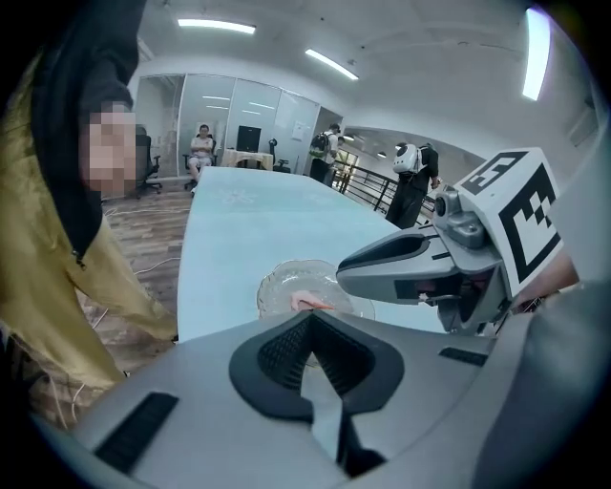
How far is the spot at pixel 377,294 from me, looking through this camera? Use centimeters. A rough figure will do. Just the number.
11
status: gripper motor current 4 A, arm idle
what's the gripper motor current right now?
4 A
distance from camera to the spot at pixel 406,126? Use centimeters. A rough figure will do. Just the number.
241
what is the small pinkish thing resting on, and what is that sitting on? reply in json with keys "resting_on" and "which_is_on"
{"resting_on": "clear plate", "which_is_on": "table"}
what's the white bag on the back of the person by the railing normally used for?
it's used for carrying your things around on your back.
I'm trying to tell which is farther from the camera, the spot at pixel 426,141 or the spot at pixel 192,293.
spot at pixel 426,141
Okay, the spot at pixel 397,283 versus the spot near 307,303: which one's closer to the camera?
spot at pixel 397,283
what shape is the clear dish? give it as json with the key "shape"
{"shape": "round"}
